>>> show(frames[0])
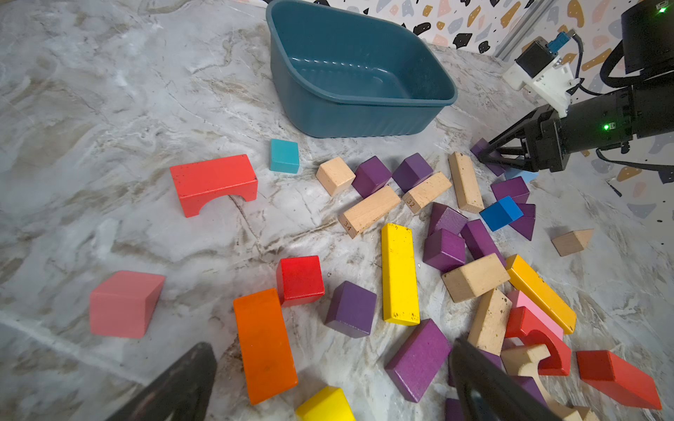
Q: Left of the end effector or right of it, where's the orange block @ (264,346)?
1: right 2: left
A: 2
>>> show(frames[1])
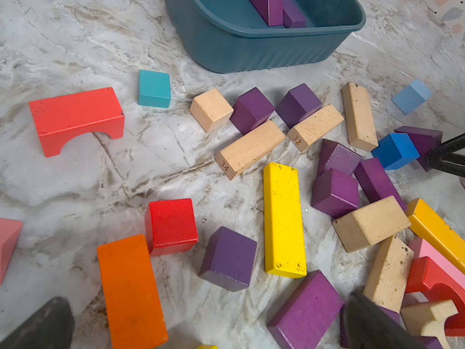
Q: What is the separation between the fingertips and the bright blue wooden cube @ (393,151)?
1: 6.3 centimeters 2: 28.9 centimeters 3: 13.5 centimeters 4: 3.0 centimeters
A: 2
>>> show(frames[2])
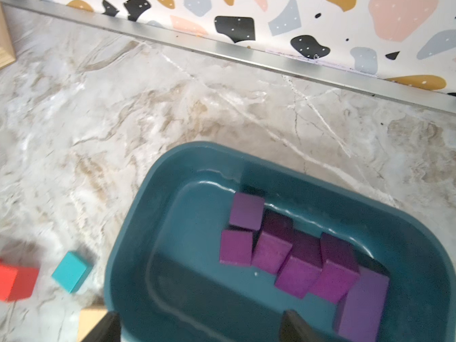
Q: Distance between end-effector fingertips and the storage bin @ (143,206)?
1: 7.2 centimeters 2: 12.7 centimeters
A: 2
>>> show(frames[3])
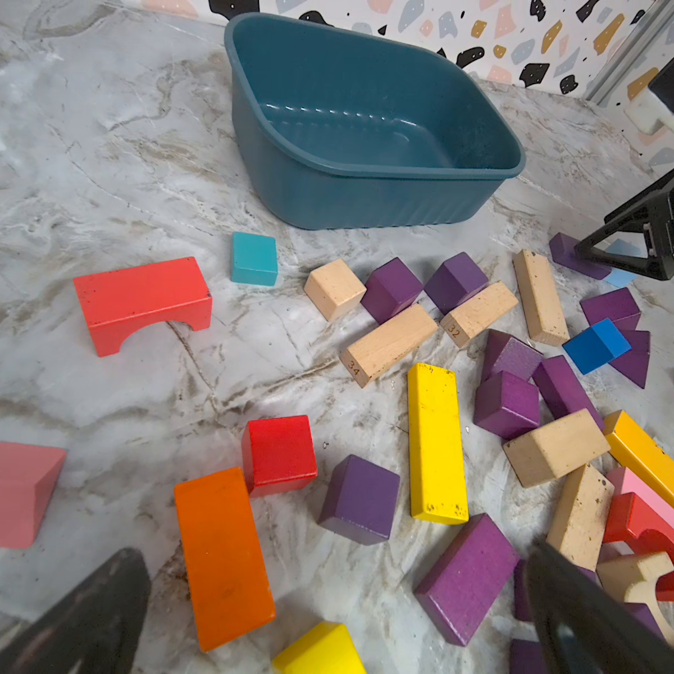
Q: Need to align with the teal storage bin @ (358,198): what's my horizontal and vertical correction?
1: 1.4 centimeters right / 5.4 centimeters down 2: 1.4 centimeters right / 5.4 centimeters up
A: 2
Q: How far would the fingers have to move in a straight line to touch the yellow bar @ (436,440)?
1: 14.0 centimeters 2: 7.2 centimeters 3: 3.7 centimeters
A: 1
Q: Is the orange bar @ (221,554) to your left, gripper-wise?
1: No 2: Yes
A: 2
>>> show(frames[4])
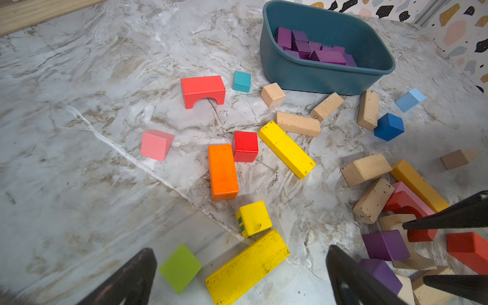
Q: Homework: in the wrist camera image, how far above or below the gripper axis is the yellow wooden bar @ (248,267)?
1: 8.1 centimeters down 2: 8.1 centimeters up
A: 1
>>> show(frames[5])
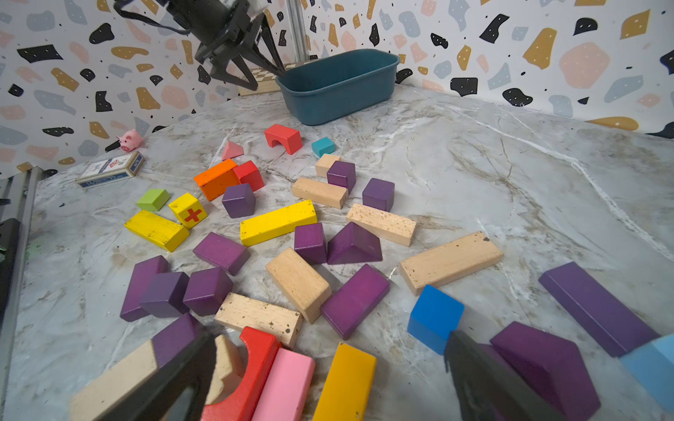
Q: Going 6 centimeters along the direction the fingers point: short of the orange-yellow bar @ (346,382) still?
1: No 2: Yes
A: 1
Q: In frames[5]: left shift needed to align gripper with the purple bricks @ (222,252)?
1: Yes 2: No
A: 1
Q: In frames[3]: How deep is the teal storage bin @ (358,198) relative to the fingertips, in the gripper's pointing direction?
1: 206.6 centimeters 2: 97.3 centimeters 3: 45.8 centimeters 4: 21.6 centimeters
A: 4
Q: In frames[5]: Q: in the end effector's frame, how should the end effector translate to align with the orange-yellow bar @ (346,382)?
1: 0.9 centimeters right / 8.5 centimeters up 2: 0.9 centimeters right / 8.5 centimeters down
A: 2
